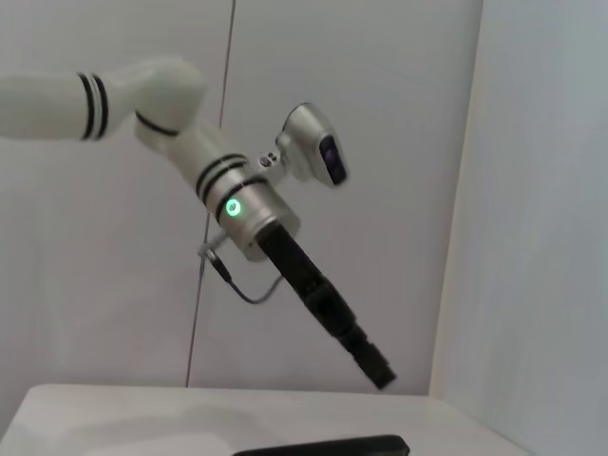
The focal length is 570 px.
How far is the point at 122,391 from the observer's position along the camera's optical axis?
0.698 meters

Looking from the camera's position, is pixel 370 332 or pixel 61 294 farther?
pixel 370 332

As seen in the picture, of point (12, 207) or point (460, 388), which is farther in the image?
point (460, 388)

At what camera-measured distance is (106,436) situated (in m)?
0.567

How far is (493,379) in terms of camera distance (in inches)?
29.51

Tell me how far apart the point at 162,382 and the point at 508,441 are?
0.439 m

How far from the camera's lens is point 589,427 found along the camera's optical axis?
60.6 cm

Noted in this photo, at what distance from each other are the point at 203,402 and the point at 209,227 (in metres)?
0.216

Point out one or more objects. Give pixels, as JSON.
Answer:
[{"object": "dark strip", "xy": [323, 445]}]

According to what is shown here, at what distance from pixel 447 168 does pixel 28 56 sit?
573 mm

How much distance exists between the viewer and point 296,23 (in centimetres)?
76.5

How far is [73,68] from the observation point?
68.2 cm

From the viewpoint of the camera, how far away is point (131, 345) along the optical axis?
725 mm

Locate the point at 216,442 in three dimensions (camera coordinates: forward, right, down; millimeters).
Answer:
(585, -95, 215)

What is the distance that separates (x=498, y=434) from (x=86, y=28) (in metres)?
0.707

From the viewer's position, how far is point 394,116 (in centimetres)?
82.4

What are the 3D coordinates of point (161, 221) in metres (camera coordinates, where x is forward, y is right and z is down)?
(0.724, -0.187, -0.010)
